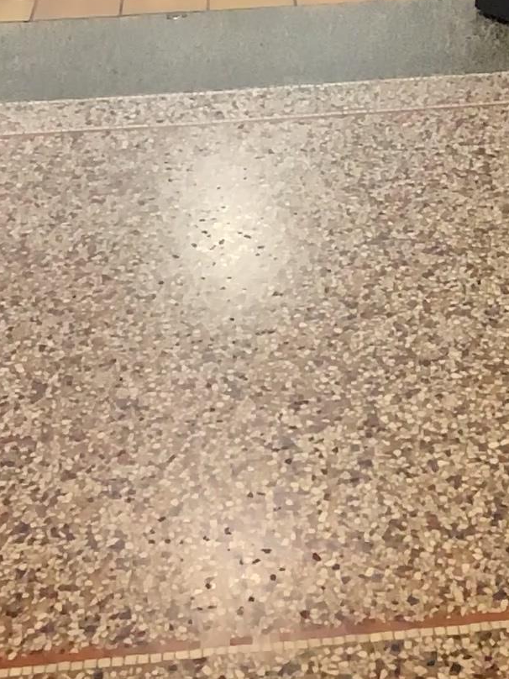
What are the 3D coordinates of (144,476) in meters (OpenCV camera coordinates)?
(-0.18, 0.22, 2.19)

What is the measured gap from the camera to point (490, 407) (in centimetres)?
227

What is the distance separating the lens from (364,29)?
3.64 meters

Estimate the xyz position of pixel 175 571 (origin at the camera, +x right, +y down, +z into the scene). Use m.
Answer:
(-0.11, 0.34, 2.02)

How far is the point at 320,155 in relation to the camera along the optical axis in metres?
3.06

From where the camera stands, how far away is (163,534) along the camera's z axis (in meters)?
2.08

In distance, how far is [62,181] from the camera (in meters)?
3.04

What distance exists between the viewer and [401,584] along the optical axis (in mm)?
1959

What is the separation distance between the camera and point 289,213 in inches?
112

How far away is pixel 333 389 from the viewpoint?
2.34 meters

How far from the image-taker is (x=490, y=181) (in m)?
2.91
